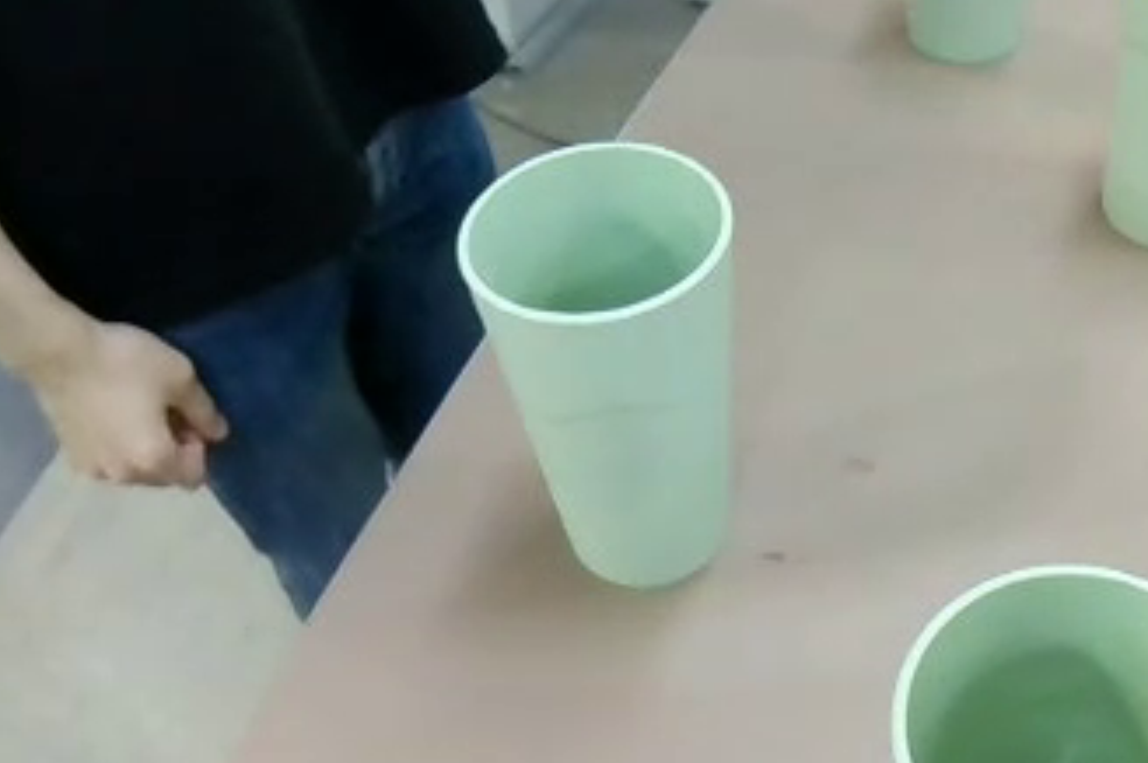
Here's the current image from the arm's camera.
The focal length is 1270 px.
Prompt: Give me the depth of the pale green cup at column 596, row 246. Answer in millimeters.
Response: I'd estimate 445mm.

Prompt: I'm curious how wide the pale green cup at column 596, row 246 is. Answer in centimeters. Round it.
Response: Probably around 8cm.

